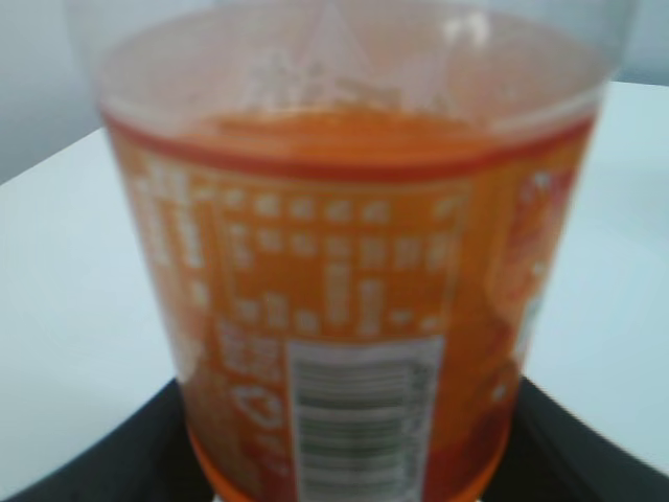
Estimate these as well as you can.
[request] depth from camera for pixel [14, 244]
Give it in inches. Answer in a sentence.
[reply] Seen from the camera, pixel [14, 244] lies at a depth of 12.5 inches.
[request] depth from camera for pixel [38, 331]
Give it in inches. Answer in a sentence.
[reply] Seen from the camera, pixel [38, 331] lies at a depth of 10.1 inches.
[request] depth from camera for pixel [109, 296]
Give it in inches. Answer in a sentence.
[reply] Seen from the camera, pixel [109, 296] lies at a depth of 10.9 inches.
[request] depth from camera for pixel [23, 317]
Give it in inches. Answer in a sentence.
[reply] Seen from the camera, pixel [23, 317] lies at a depth of 10.4 inches.
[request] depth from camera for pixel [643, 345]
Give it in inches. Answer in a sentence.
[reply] Seen from the camera, pixel [643, 345] lies at a depth of 9.3 inches.
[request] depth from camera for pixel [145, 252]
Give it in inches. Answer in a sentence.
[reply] Seen from the camera, pixel [145, 252] lies at a depth of 11.5 inches.
